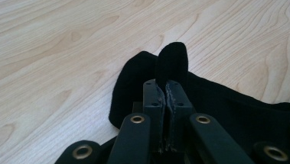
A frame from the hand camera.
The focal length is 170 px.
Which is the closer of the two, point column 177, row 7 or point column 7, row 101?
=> point column 7, row 101
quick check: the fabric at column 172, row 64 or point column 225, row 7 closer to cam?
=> fabric at column 172, row 64
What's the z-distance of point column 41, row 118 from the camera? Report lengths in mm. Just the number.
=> 138
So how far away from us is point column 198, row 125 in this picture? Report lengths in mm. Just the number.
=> 68
